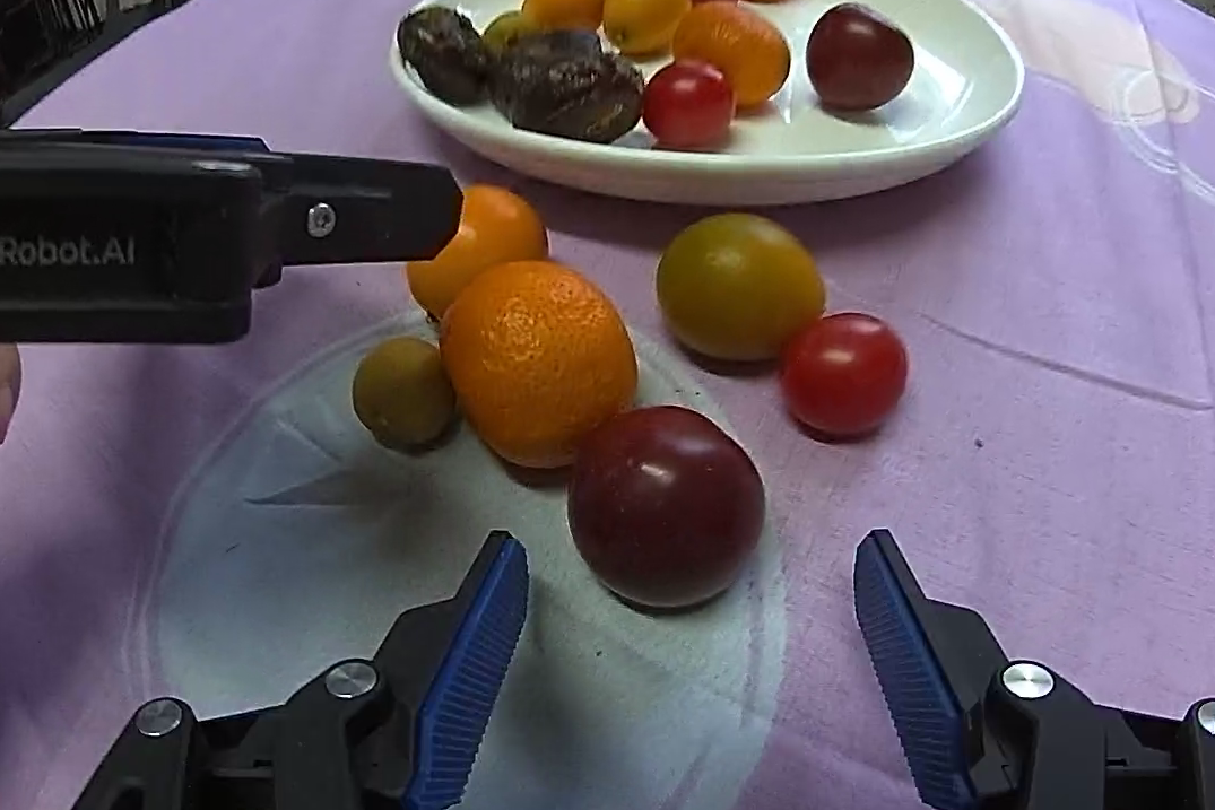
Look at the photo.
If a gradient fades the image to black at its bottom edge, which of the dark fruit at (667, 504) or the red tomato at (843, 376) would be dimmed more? The dark fruit.
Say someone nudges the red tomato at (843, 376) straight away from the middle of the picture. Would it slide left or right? Right.
